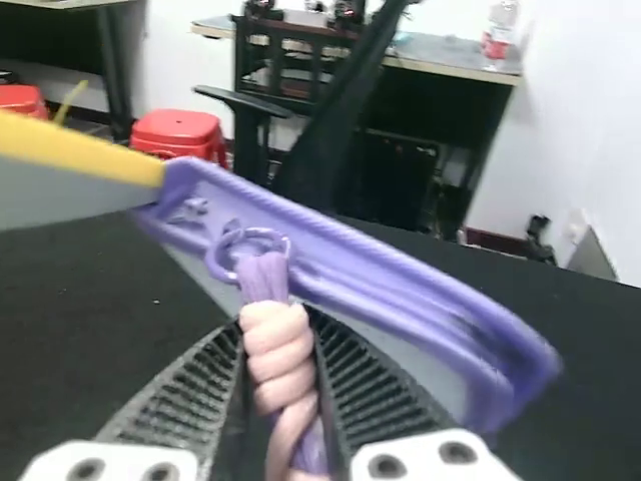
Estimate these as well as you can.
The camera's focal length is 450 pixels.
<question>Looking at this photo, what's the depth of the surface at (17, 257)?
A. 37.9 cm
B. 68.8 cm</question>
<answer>A.</answer>
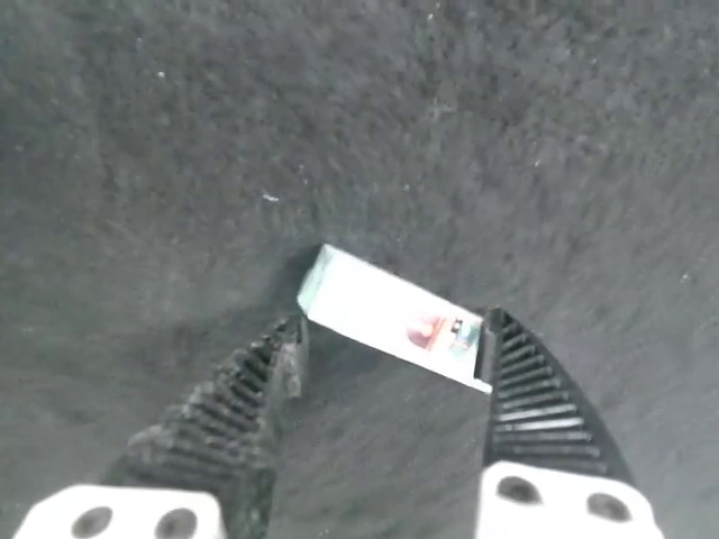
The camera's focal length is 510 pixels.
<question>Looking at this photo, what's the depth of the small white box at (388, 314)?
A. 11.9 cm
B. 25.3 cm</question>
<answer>A.</answer>
